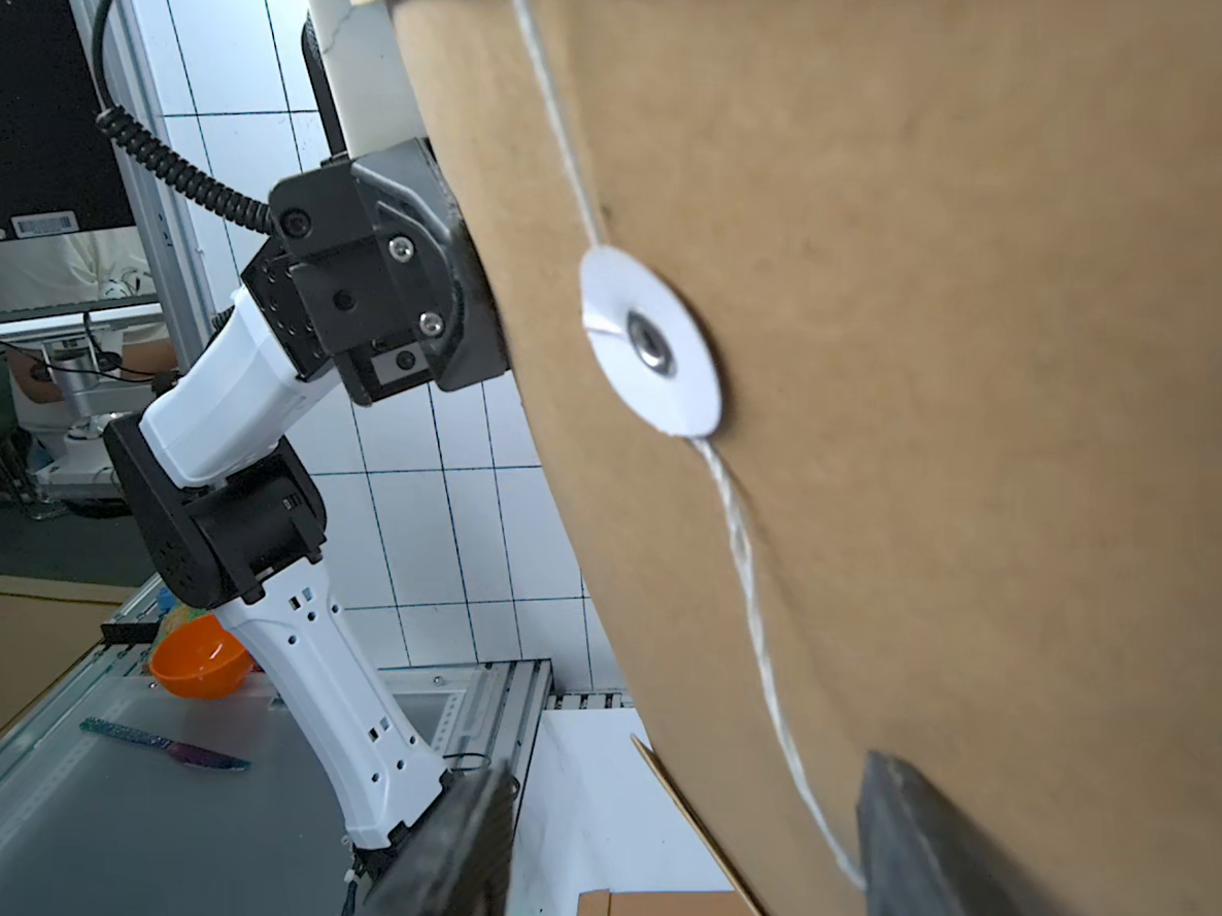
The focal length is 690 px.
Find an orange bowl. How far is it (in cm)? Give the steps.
Location: (199, 664)
Opposite edges: (171, 634), (230, 693)
Span in the image = √((230 − 171)² + (693 − 634)²) = 83 px
Real span ≈ 9.8 cm
Distance from the camera = focal length × real span / span in the image = 690 × 9.8 / 83 = 81.5 cm
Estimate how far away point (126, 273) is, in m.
0.791
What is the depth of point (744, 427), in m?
0.088
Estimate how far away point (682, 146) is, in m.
0.067
